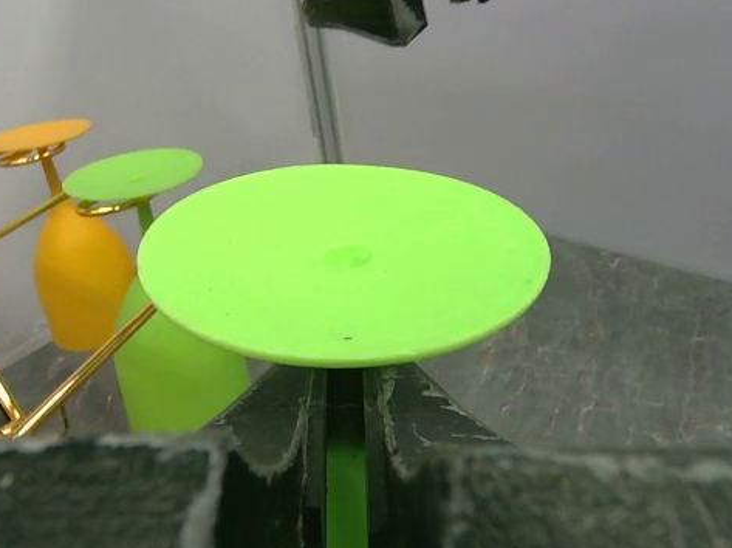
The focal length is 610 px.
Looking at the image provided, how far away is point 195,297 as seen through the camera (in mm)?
98

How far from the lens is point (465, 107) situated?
31.41 inches

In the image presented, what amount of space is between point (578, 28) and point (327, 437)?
0.671 metres

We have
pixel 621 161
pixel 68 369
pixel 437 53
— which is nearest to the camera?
pixel 68 369

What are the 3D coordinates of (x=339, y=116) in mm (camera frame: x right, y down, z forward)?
(-42, -250, 951)

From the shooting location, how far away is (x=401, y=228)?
119 millimetres

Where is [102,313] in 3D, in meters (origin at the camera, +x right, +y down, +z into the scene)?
(-0.205, 0.031, 0.470)

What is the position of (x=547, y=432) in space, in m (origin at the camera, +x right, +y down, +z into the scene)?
(0.148, 0.129, 0.500)

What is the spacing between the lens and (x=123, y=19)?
0.666 metres

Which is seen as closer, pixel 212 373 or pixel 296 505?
pixel 296 505

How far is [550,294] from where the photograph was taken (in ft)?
2.129

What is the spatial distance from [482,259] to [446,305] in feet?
0.050

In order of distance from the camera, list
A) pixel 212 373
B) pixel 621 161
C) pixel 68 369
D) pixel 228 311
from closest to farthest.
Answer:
pixel 228 311 < pixel 212 373 < pixel 68 369 < pixel 621 161

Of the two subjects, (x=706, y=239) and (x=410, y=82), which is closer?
(x=706, y=239)

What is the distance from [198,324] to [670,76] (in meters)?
0.667

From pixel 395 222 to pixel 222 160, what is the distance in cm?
75.9

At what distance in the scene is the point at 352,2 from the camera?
0.915 feet

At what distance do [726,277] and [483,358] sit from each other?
0.330 m

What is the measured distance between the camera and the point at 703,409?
0.500 metres

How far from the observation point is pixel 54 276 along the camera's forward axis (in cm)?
45.5

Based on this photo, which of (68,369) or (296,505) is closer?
(296,505)

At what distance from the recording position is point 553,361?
1.862 ft

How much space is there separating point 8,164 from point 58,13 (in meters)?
0.298
